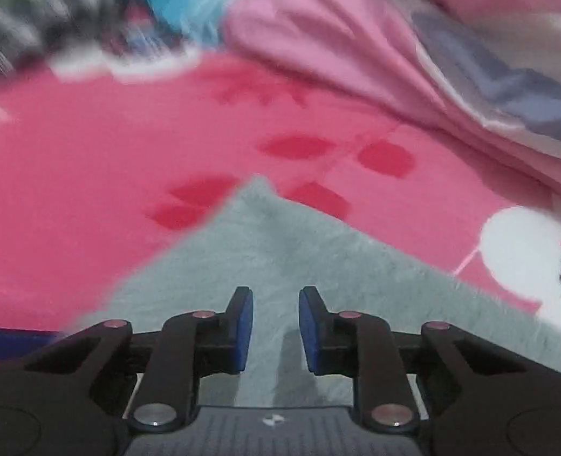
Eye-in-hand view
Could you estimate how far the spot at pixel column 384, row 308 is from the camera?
Roughly 168 mm from the viewpoint.
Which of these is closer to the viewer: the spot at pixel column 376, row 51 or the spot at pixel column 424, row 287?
Closer: the spot at pixel column 424, row 287
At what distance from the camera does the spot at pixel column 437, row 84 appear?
Approximately 309 mm.
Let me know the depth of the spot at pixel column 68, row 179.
Around 277 mm.
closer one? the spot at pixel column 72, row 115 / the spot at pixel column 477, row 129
I'd say the spot at pixel column 477, row 129.
